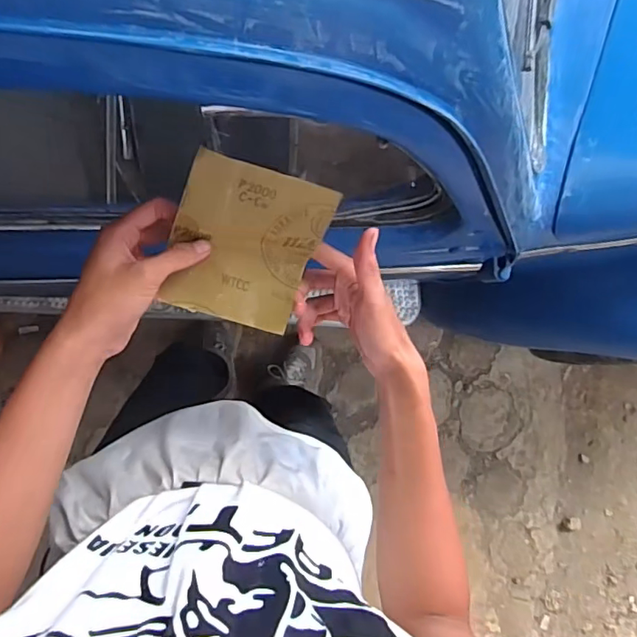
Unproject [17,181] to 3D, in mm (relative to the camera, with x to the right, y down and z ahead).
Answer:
(-602, -273, 1038)

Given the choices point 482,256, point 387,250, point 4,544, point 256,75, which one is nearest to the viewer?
point 4,544

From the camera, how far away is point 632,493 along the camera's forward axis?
1.580 meters

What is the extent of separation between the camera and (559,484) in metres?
1.560

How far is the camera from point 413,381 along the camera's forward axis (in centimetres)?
43.6

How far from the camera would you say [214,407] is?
0.595m

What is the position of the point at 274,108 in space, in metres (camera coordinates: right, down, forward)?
(-0.047, -0.227, 0.560)

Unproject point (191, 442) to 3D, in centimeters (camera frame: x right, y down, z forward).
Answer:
(-13.4, 13.0, 54.5)

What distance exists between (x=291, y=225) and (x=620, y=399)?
1.562 meters

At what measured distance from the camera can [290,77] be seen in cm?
54.2

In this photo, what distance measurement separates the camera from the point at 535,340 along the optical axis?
136.3 centimetres

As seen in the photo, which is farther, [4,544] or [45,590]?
[4,544]

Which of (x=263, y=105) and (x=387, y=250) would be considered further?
(x=387, y=250)

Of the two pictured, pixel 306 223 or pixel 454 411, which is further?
pixel 454 411

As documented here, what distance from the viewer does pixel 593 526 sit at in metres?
1.574

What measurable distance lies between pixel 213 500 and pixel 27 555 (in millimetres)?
135

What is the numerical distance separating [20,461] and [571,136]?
26.27 inches

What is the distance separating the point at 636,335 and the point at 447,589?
0.966 m

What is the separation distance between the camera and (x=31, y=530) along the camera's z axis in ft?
1.245

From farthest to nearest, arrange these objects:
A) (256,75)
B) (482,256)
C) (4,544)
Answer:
(482,256) → (256,75) → (4,544)

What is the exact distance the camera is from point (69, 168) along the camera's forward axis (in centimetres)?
108.5

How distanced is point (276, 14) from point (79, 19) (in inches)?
4.07

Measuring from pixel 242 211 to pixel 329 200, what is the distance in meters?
0.069
